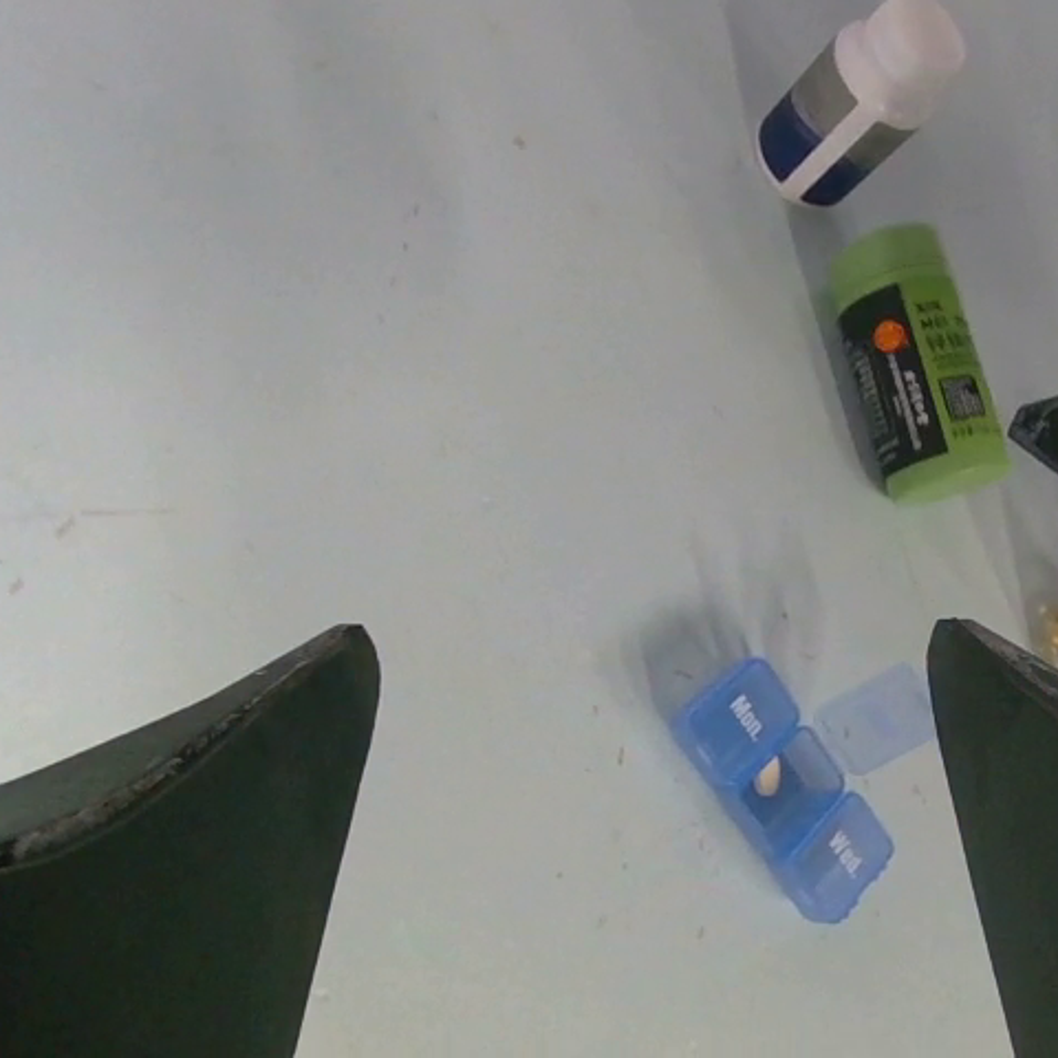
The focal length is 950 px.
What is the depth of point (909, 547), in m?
0.400
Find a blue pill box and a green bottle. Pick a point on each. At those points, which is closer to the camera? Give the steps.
Blue pill box: pixel (761, 759), depth ≈ 31.1 cm
Green bottle: pixel (937, 435), depth ≈ 36.5 cm
Comparison: 31.1 < 36.5
Closer to the camera: blue pill box
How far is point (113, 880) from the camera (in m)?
0.077
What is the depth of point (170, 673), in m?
0.257
